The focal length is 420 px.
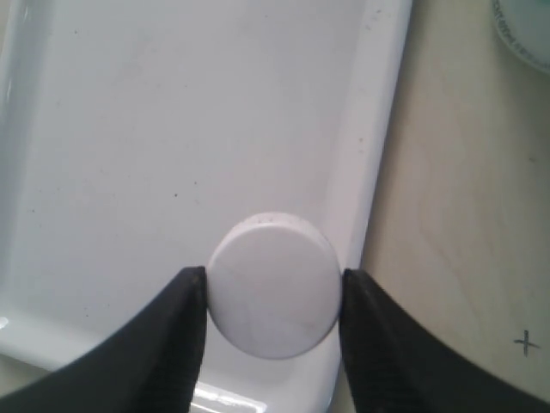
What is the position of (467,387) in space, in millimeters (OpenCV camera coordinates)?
(31, 32, 67)

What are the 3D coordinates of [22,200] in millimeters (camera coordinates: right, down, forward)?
(-126, 7, 215)

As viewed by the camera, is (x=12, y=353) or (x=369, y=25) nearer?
(x=369, y=25)

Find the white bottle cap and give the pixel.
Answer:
[273, 286]

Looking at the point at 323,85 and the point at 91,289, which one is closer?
the point at 323,85

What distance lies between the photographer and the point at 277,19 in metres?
0.193

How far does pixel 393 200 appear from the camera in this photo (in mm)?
182

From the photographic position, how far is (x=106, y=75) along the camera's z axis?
0.211 m

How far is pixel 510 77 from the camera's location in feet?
0.570

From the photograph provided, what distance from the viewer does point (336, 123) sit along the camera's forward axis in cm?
18.6

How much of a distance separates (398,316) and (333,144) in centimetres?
10.7

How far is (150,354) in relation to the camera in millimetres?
75

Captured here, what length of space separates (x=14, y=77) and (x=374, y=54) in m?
0.181

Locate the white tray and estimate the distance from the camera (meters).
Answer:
[172, 129], 0.203 meters

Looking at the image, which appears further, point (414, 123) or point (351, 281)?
point (414, 123)

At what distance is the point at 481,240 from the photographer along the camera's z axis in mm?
174

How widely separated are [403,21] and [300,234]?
0.396ft

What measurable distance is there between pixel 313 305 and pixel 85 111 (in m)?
0.163

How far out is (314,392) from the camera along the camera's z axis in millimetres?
63
